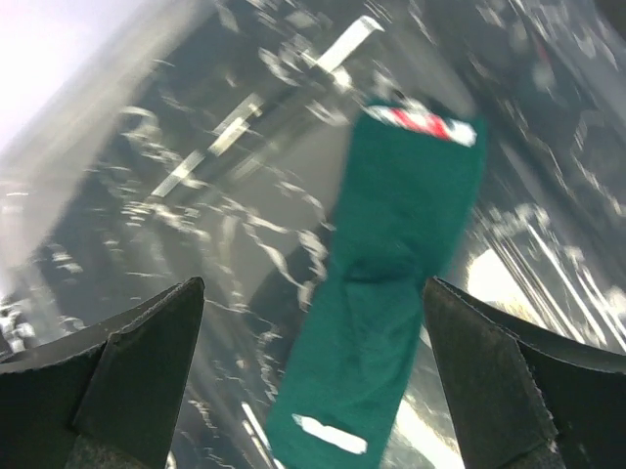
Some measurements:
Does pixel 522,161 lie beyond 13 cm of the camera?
yes
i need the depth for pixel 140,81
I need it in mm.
around 297 mm
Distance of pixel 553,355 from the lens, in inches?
around 2.9 in
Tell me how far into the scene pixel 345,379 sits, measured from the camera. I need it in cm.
around 25.5 cm
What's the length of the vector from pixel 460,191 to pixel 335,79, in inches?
around 4.5 in
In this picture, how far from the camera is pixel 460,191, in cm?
around 22.9 cm
